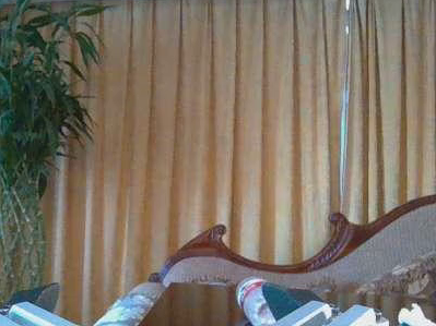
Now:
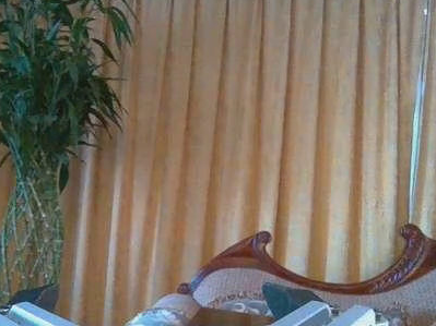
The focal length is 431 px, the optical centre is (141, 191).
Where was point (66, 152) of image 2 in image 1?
[44, 162]
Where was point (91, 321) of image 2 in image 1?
[70, 313]
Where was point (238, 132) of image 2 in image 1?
[195, 138]
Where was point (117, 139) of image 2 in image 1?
[88, 148]
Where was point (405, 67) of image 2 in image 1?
[333, 78]
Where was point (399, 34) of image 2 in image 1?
[326, 50]
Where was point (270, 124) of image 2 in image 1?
[222, 130]
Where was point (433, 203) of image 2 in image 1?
[359, 193]
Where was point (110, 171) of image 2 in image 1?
[82, 177]
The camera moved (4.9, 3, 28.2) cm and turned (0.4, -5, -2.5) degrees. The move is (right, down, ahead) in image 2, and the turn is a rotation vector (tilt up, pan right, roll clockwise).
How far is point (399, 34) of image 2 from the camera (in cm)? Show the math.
Same point in image 1: (326, 50)
Lens distortion: small
Corrected for the turn = (326, 50) rotated by (-0.4, 5, 2.5) degrees = (378, 57)
Shift in y = 57 − 34 = 23 px
Pixels from centre = 57 − 191 = -134 px
Depth = (focal length × move down − pixels from centre × move ahead) / shift = (431 × 3 − (-134) × 28.2) / 23 = (1293 − (-3778.8)) / 23 = 5071.8 / 23 = 220.5 cm
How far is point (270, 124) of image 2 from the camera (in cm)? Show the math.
Same point in image 1: (222, 130)
Lens distortion: small
Corrected for the turn = (222, 130) rotated by (-0.4, 5, 2.5) degrees = (264, 136)
Shift in y = 136 − 124 = 12 px
Pixels from centre = 136 − 191 = -55 px
Depth = (focal length × move down − pixels from centre × move ahead) / shift = (431 × 3 − (-55) × 28.2) / 12 = (1293 − (-1551)) / 12 = 2844 / 12 = 237.0 cm
